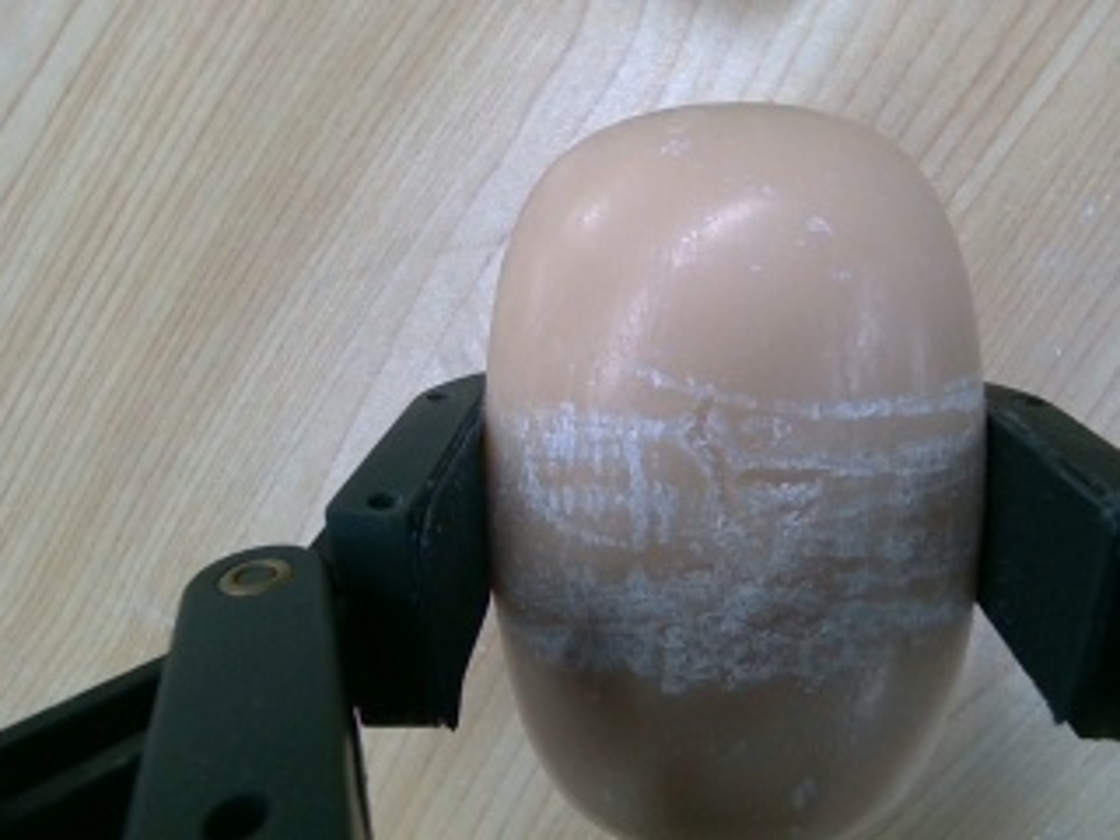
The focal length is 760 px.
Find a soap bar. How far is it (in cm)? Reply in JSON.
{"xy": [733, 411], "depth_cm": 6.5}
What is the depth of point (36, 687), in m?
0.169
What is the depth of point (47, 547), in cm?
16.3
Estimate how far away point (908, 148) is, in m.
0.134
